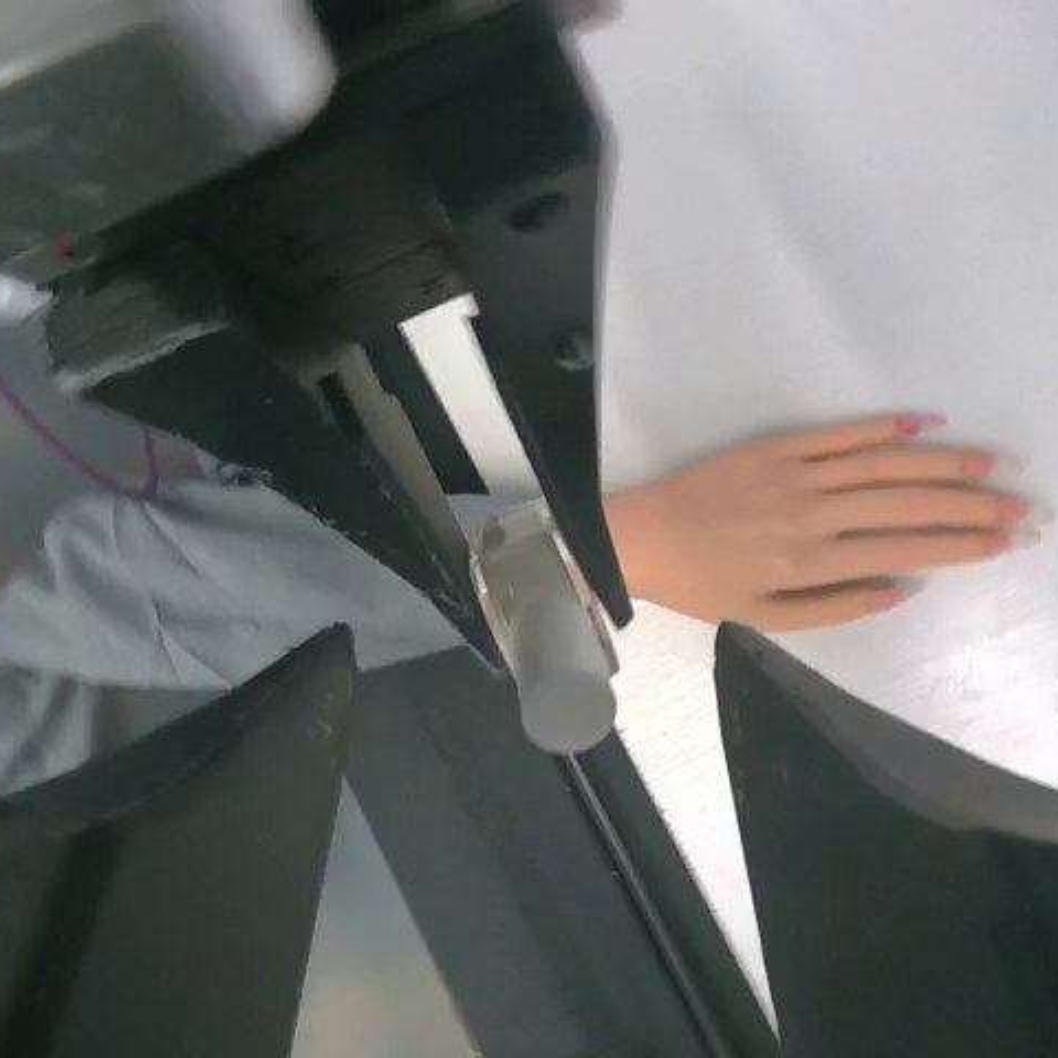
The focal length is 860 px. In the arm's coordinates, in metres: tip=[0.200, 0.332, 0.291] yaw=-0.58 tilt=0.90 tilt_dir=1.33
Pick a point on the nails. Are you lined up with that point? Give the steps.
Nails: at (1019, 512)
Going straight down, the gripper lands at: (534, 641)
Gap right in the image ≈ 0.102 m
Gap up in the image ≈ 0.018 m
Image right, in the arm's axes = (cos(yaw), sin(yaw)) = (cos(-0.58), sin(-0.58)) = (0.836, -0.548)
Image up, in the arm's axes = (-sin(yaw), cos(yaw)) = (0.548, 0.836)
Move = gap right * image right + gap up * image up = 0.102 * (0.836, -0.548) + 0.018 * (0.548, 0.836) = (0.095, -0.041) m
Target = tip + move = (0.200, 0.332) + (0.095, -0.041) = (0.295, 0.291) m
Distance to move = sqrt(0.095^2 + (-0.041)^2) = 0.103 m
Lined up (within 0.02 m)? 0.103 >= 0.02, so no
